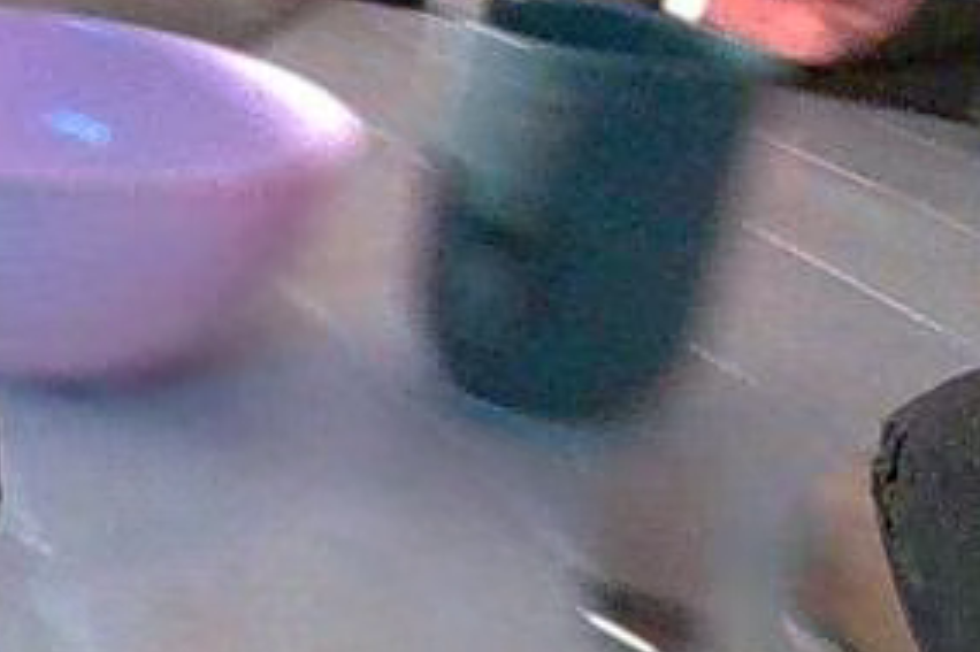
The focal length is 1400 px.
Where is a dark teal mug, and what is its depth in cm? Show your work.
Pixel: (591, 136)
Endpoints: (436, 162), (708, 252)
Span in the image = sqrt((708 - 436)**2 + (252 - 162)**2) = 287 px
Physical span ~ 6.6 cm
Distance from the camera = focal length * physical span / span in the image = 1400 * 6.6 / 287 = 32.2 cm
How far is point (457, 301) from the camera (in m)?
0.340
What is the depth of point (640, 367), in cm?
33.8
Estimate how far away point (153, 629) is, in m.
0.250
